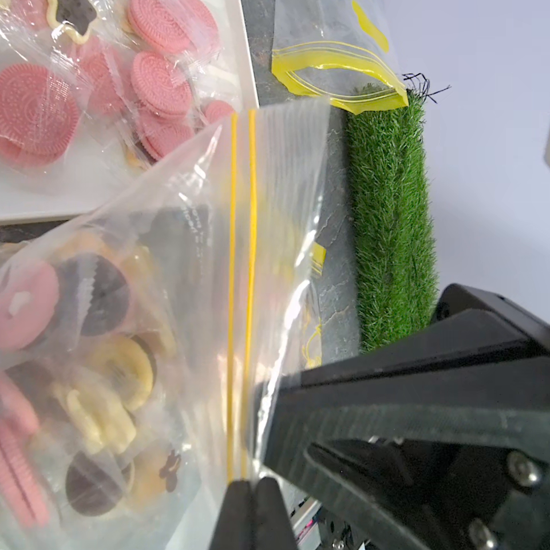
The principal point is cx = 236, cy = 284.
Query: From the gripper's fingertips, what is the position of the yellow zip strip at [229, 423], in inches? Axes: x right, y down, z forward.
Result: (-0.1, -0.8, -0.3)
